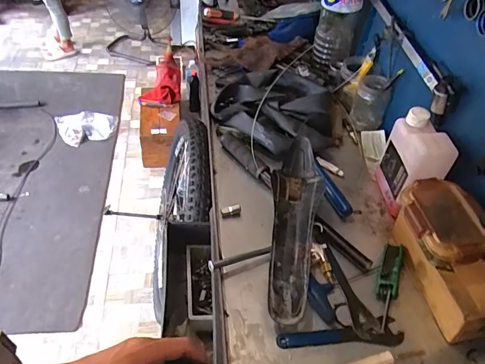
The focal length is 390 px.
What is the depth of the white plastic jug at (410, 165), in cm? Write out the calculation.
Endpoints: (378, 187), (446, 133)
Actual span ≈ 16.1 cm
Span in the image = √((446 − 378)² + (187 − 133)²) = 87 px
Distance = focal length × actual span ÷ span in the image = 390 × 16.1 ÷ 87 = 72.2 cm
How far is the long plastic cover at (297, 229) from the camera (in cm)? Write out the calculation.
Endpoints: (298, 136), (292, 325)
Actual span ≈ 33.4 cm
Span in the image = √((298 − 292)² + (325 − 136)²) = 189 px
Distance = focal length × actual span ÷ span in the image = 390 × 33.4 ÷ 189 = 68.9 cm
